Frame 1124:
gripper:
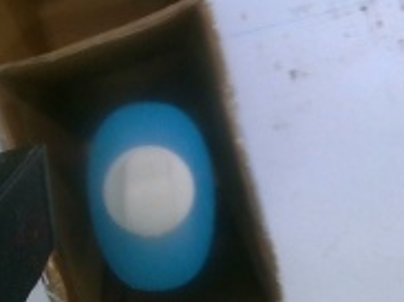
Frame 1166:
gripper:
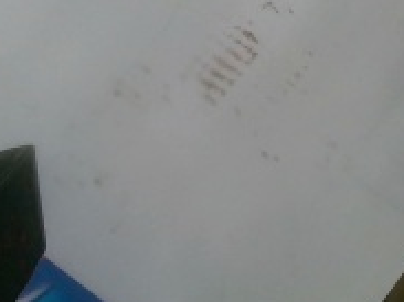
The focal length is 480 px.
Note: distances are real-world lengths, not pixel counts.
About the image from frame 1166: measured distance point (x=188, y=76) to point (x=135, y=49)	2.0 in
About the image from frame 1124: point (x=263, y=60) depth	14.6 in
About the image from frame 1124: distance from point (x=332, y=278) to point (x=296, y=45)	7.3 in
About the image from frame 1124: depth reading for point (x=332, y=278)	15.1 in
